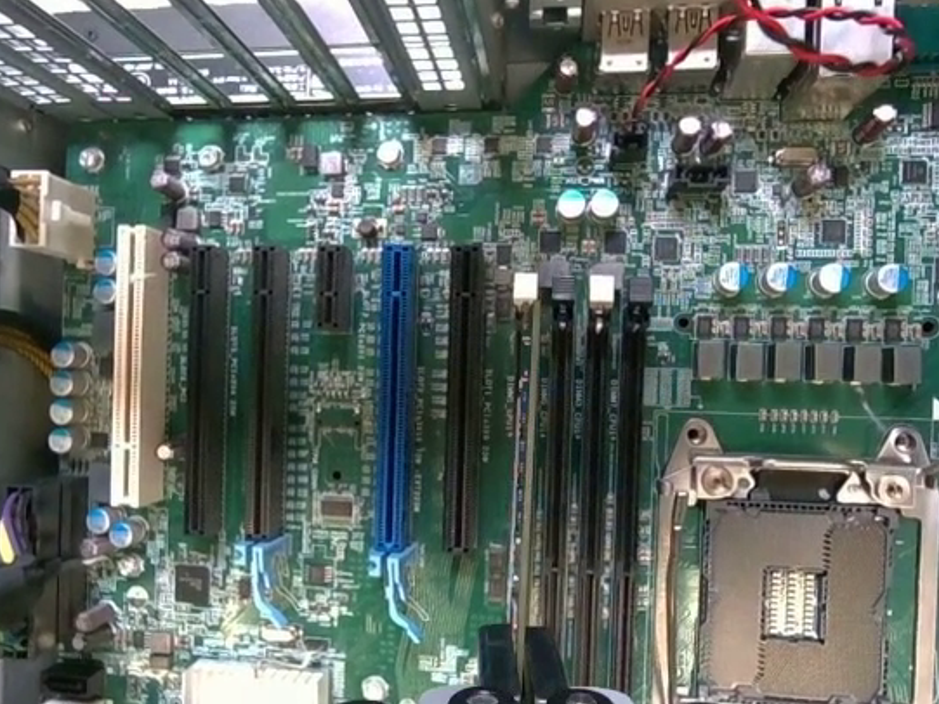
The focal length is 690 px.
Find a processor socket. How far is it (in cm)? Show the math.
Position in the image: (795, 590)
Endpoints: (654, 590), (938, 601)
Apparent span = sqrt((938 - 654)^2 + (601 - 590)^2) = 284 px
True span ≈ 7.8 cm
Distance = focal length * true span / apparent span = 690 * 7.8 / 284 = 19.0 cm
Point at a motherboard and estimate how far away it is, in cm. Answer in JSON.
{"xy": [325, 451], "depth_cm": 21.4}
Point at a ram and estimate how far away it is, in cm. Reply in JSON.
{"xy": [525, 469], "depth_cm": 19.8}
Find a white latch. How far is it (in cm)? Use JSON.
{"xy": [525, 286], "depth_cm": 18.7}
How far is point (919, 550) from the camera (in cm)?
18.9
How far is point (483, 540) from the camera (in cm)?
20.7
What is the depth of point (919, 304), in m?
0.190
